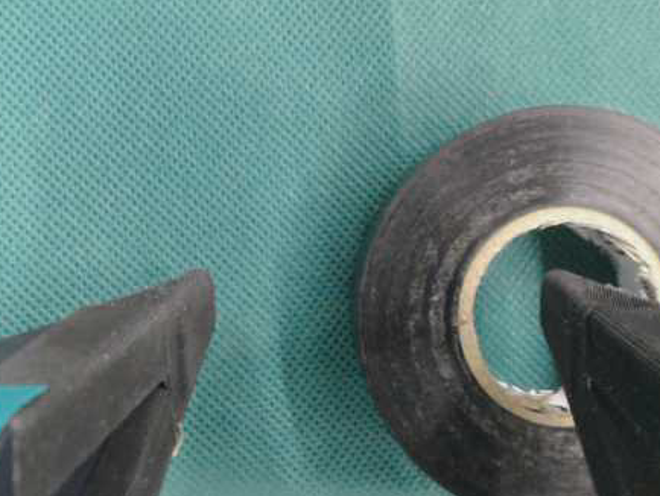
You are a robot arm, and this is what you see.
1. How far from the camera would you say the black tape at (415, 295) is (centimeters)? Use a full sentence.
Relative to the camera, the black tape at (415, 295) sits at a depth of 15.5 centimeters.
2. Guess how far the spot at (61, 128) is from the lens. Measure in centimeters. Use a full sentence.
Seen from the camera, the spot at (61, 128) lies at a depth of 17.2 centimeters.
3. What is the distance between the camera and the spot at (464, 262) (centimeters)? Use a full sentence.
The spot at (464, 262) has a depth from the camera of 15.4 centimeters.
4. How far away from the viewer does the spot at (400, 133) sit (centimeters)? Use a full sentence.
The camera is separated from the spot at (400, 133) by 17.6 centimeters.
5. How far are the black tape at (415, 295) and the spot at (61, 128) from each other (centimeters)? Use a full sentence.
The actual distance between the black tape at (415, 295) and the spot at (61, 128) is close to 7.0 centimeters.
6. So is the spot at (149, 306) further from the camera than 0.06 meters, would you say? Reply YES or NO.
YES
